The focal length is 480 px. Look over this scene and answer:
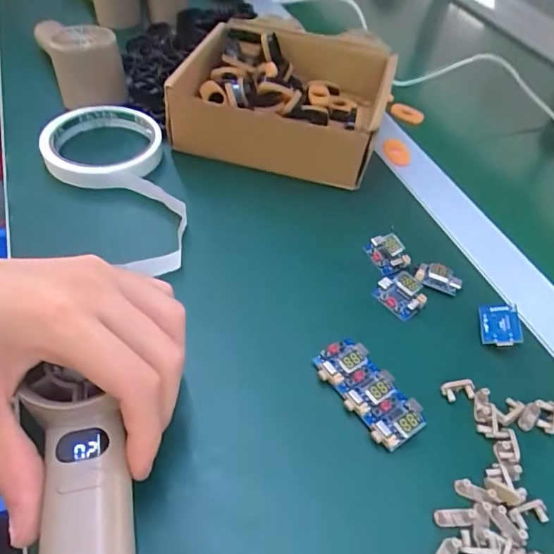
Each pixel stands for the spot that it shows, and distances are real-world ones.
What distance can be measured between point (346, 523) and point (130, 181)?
26.9 centimetres

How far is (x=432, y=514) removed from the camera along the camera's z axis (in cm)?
23.0

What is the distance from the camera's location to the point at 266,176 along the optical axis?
38.3 centimetres

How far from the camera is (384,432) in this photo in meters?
0.249

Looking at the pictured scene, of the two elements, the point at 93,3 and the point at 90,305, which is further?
the point at 93,3

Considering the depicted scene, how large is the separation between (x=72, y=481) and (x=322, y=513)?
11.6 cm

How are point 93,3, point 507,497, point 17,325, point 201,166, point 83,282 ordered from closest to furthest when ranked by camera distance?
point 17,325 → point 83,282 → point 507,497 → point 201,166 → point 93,3

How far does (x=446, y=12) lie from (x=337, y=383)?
4.368 ft

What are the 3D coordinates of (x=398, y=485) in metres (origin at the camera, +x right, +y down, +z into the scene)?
(0.061, 0.105, 0.241)

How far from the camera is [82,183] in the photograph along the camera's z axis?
14.10 inches

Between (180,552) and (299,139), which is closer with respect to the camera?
(180,552)

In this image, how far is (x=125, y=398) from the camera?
7.43 inches

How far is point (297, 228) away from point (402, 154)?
0.133 m

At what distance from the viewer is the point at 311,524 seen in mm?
227

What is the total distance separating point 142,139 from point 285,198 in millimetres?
143

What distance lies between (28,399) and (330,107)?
345 mm

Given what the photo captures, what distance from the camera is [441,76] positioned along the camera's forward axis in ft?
1.668

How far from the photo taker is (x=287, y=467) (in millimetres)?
242

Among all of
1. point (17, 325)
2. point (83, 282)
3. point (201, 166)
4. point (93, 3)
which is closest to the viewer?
point (17, 325)

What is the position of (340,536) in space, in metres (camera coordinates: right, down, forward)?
(0.029, 0.121, 0.224)

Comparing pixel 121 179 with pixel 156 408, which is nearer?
pixel 156 408

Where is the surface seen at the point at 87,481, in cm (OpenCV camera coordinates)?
(-7.4, 8.0, 18.8)

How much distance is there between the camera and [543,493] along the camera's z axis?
9.25 inches
